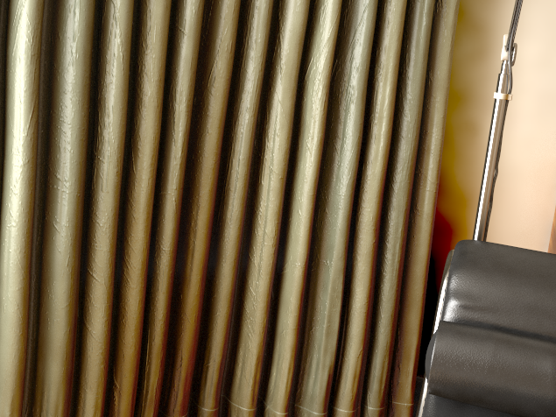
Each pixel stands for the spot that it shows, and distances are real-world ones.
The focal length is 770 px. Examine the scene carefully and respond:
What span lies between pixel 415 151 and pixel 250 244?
0.53m

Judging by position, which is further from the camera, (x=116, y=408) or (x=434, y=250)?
(x=434, y=250)

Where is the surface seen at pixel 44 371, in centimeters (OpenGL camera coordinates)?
(-54, -38, -185)

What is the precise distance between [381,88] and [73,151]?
85 cm

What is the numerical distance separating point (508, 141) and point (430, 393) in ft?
4.01

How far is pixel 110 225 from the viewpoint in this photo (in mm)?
1823

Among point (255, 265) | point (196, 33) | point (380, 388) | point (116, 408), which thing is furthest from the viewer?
point (380, 388)

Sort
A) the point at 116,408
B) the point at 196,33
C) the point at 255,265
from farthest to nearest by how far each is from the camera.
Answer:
the point at 255,265 → the point at 116,408 → the point at 196,33

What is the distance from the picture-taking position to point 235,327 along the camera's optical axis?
87.9 inches

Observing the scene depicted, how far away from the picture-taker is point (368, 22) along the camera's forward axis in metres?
2.02

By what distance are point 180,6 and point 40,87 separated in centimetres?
38

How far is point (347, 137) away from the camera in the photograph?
82.7 inches

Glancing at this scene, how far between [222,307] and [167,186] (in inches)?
16.0

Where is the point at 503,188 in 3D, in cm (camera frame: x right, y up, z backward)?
(71, 6, -241)

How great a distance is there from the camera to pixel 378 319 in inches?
89.4

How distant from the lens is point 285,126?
6.68 ft

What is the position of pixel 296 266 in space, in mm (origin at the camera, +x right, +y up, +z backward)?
(51, -159, -2140)

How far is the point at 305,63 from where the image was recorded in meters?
2.05

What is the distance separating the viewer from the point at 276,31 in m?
2.00

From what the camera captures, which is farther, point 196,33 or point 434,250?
point 434,250

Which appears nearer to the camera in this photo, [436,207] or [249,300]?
[249,300]

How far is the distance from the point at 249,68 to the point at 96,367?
82 cm

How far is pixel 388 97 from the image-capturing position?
2.10 meters
